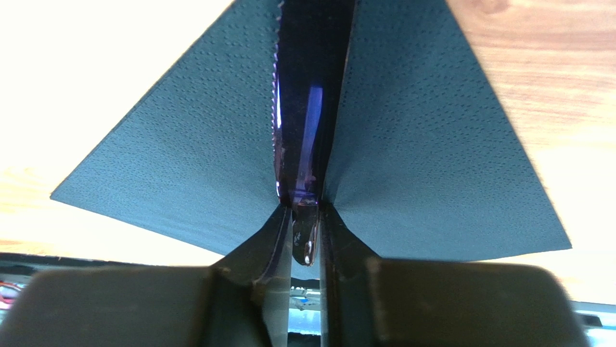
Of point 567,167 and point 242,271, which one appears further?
point 567,167

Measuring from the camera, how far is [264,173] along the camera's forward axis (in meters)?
0.125

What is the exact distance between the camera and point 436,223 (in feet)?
0.498

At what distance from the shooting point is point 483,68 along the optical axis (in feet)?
0.246

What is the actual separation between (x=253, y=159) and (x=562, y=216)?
13.9 cm

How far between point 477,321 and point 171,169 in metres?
0.124

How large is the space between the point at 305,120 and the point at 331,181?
0.038 m

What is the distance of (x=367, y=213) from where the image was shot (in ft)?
0.481

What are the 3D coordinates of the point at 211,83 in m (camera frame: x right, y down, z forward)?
(-0.026, -0.025, 0.086)

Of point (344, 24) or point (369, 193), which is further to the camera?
point (369, 193)

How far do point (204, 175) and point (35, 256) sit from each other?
30.3 cm

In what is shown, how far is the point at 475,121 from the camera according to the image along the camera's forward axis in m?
0.090

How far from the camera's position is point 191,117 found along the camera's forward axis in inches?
3.92

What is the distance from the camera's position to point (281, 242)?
96 millimetres

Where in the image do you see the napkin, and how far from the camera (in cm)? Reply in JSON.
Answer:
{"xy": [188, 159], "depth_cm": 12.1}

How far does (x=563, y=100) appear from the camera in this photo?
0.081m

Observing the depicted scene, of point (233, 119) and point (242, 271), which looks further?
point (233, 119)

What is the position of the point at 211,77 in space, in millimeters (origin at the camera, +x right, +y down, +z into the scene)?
(-25, -26, 84)
